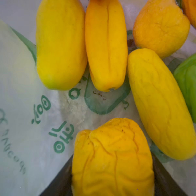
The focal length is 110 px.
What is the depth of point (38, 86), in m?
0.141
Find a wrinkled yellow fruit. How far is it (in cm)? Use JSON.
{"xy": [112, 157], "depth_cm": 6.5}
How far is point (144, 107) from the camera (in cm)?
11.2
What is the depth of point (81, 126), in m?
0.134
